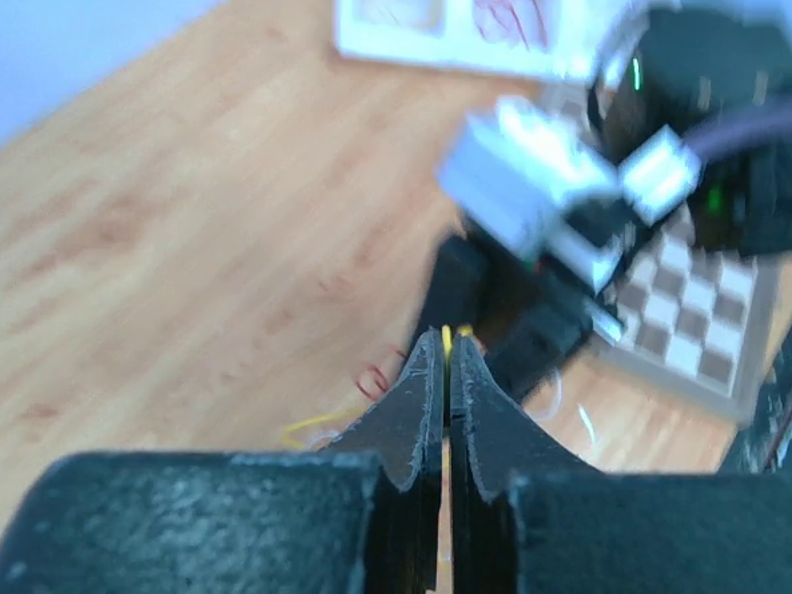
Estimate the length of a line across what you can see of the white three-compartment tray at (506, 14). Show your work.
Real size ≈ 31.8 cm
Opposite edges: (335, 18), (615, 18)
Size in the image = 615 − 335 = 280 px
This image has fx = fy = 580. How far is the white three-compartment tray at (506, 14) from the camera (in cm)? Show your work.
Depth = focal length × real size ÷ size in the image = 580 × 31.8 ÷ 280 = 65.9 cm
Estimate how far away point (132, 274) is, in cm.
50.6
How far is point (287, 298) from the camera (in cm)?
51.3
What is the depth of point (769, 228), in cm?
27.5
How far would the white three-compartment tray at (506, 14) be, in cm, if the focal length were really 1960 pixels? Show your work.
Depth = focal length × real size ÷ size in the image = 1960 × 31.8 ÷ 280 = 222.6 cm
